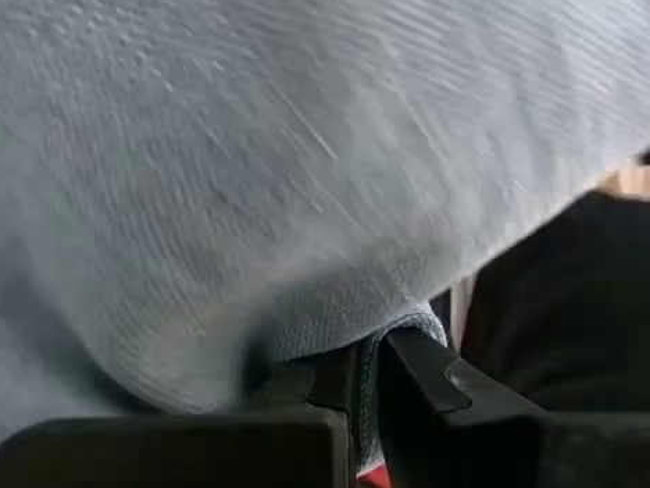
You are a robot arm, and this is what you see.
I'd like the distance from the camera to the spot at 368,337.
8.5 centimetres.

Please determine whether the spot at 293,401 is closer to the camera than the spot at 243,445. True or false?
False.

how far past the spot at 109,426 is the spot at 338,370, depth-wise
3.5 centimetres.

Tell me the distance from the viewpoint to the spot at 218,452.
3.5 centimetres.

